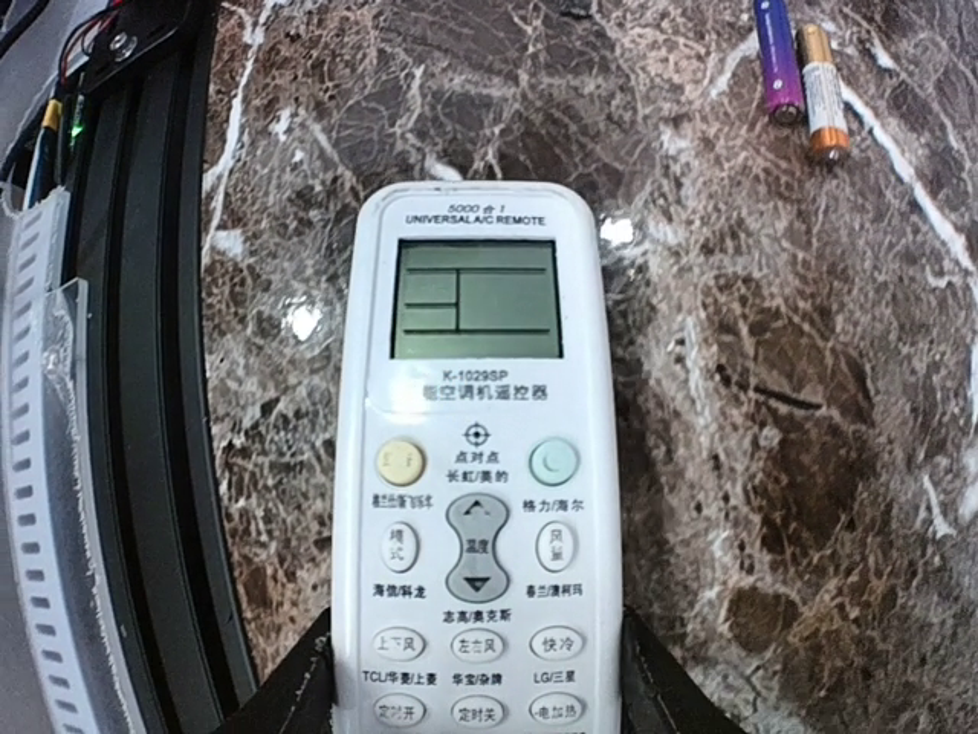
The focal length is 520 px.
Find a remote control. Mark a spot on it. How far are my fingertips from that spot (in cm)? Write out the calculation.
Where the fingertips would meet: at (476, 634), depth ≈ 9.4 cm
Remote control: at (477, 523), depth ≈ 8.1 cm
Ahead = object depth − fingertip depth = 8.1 − 9.4 = -1.3 cm
Right of the fingertips ≈ 0.0 cm
Down from the fingertips ≈ -2.7 cm
Total distance = √(ahead² + right² + down²) = √((-1.3)² + 0.0² + (-2.7)²) = 3.0 cm
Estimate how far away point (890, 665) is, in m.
0.08
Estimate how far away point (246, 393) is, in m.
0.13
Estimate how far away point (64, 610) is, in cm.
13.5
